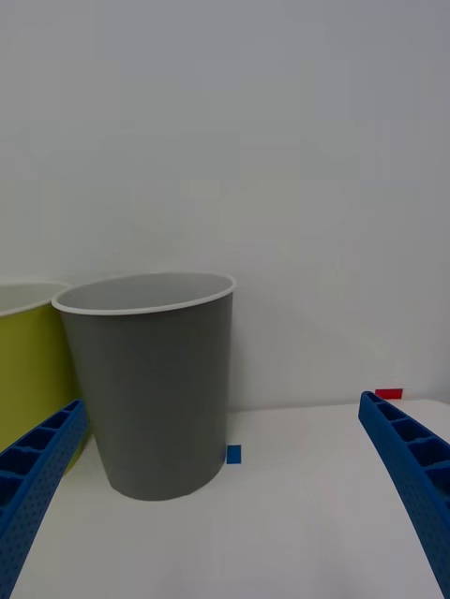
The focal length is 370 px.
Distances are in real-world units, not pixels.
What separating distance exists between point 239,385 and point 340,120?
15.74 inches

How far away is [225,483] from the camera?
1.416 ft

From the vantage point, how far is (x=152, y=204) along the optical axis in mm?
500

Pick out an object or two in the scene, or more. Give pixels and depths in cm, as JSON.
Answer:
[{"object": "gray bin", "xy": [159, 392], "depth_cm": 37.0}]

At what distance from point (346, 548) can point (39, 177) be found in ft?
1.827

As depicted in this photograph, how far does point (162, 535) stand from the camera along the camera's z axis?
365 mm

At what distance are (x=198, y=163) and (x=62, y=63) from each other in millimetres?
207

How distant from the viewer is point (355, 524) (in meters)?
0.361

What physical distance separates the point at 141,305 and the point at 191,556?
30.5cm

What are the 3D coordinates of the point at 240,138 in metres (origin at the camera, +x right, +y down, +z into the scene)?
(0.025, -0.213, 0.476)

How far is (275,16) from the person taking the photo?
440mm

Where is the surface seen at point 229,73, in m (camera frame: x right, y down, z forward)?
(0.010, -0.287, 0.456)

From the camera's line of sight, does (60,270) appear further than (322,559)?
Yes

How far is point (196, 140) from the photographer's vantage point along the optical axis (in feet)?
1.565

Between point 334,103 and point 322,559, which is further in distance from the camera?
point 334,103

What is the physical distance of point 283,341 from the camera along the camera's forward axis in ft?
1.826

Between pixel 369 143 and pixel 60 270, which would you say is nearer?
pixel 369 143

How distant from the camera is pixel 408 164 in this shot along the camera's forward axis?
18.99 inches
